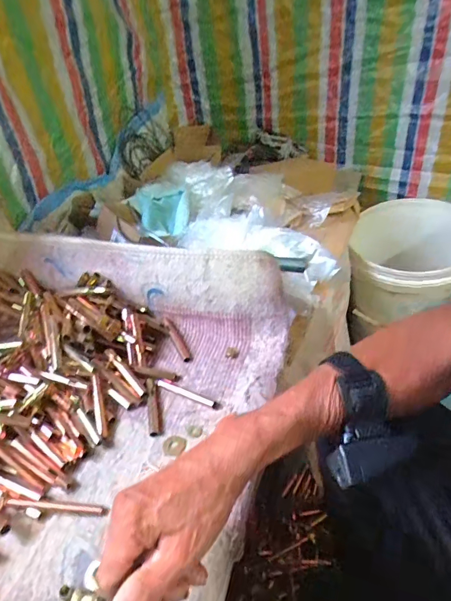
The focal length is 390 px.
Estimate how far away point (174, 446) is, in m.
0.45
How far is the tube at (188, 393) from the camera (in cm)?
49.6
